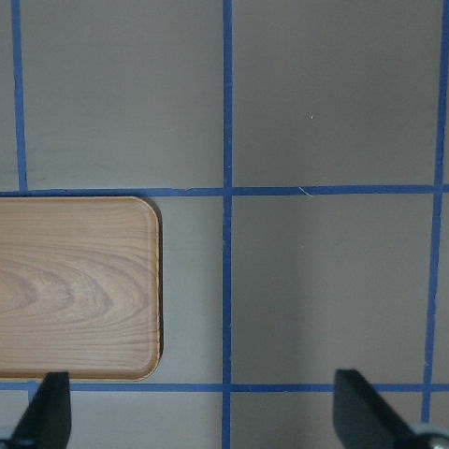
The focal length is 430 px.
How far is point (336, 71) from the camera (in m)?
0.494
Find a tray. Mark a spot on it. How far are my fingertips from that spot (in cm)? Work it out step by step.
Where the fingertips would meet: pixel (198, 381), depth ≈ 16.0 cm
Tray: pixel (26, 287), depth ≈ 53.2 cm
Forward = object depth − fingertip depth = 53.2 − 16.0 = 37.2 cm
Right of the fingertips ≈ -18.2 cm
Down from the fingertips ≈ 1.8 cm
Straight-line distance = √(forward² + right² + down²) = √(37.2² + (-18.2)² + 1.8²) = 41.5 cm
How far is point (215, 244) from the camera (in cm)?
51.8
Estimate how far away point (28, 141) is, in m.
0.516
